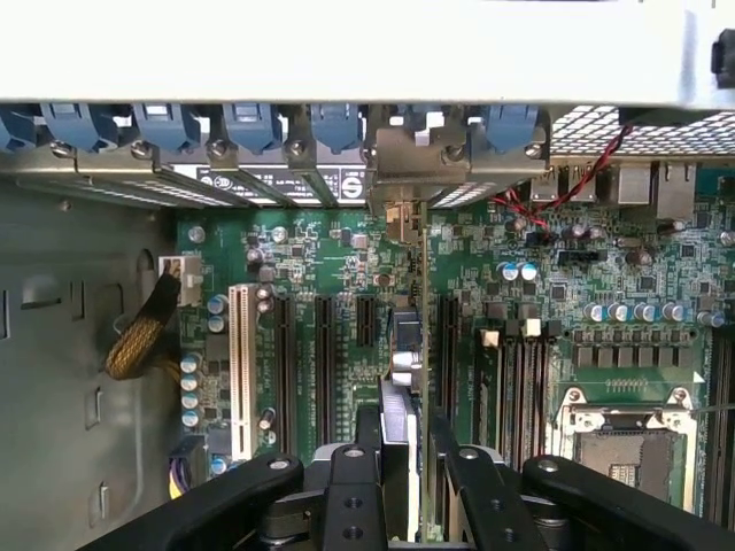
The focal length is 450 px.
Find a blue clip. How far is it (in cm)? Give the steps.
Pixel: (169, 126)
Endpoints: (138, 127), (200, 127)
Size in pixels = 200 - 138 = 62 px
Physical size: about 1.4 cm
Distance from the camera = focal length * physical size / size in pixels = 450 * 1.4 / 62 = 10.2 cm
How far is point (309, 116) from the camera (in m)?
0.114
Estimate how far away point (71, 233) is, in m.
0.158
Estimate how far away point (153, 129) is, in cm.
10.5
